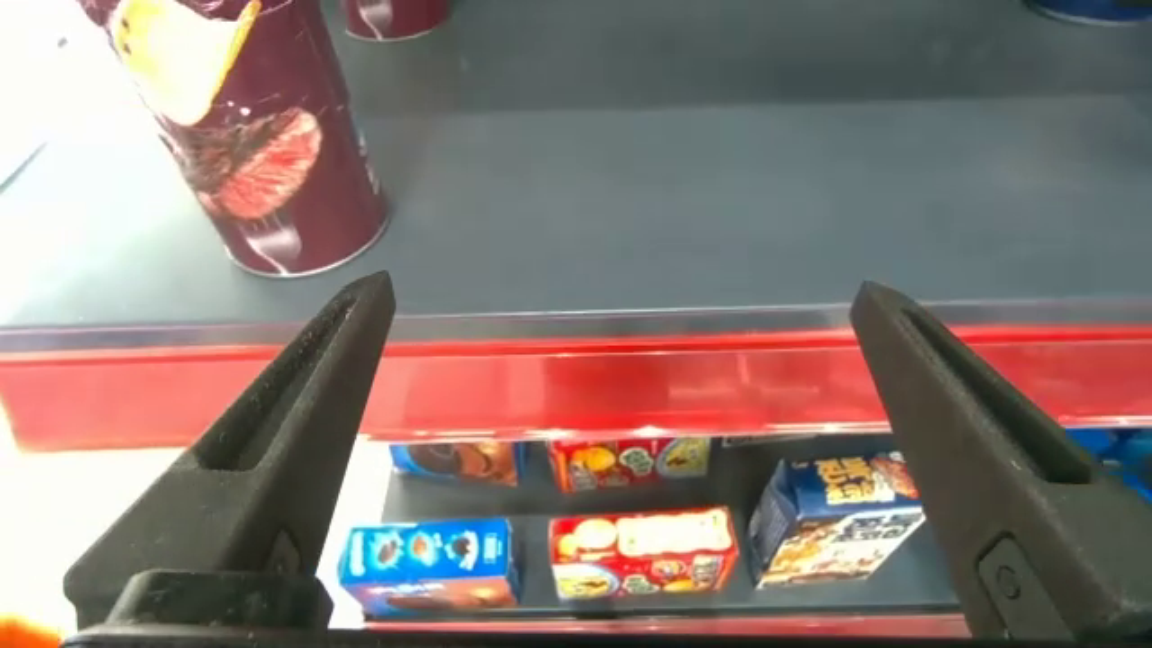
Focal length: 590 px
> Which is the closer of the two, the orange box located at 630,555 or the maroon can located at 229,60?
The maroon can is closer to the camera.
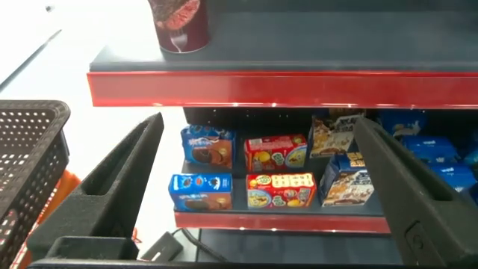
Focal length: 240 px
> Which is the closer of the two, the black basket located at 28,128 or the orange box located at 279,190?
The black basket is closer to the camera.
